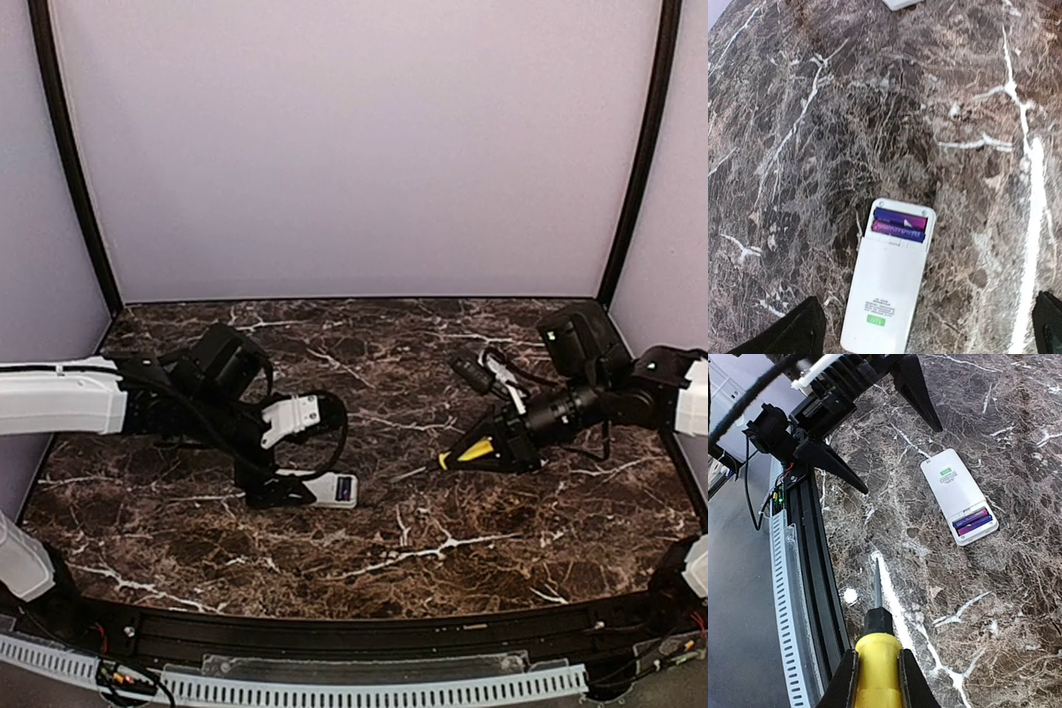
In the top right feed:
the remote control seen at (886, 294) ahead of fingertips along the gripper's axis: 68 mm
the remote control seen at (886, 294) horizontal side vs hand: left
